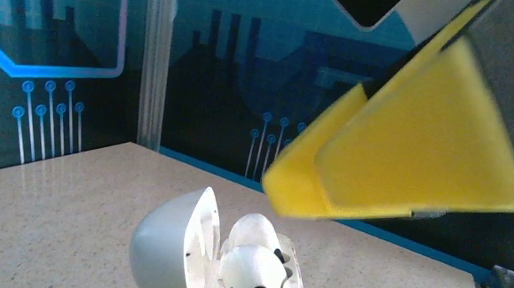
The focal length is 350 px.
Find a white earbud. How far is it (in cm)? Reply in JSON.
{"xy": [253, 276], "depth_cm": 6.8}
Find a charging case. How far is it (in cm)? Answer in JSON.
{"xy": [177, 254], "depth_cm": 6.3}
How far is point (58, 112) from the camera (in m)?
0.595
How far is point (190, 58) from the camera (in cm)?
71.3
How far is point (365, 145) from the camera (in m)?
0.076
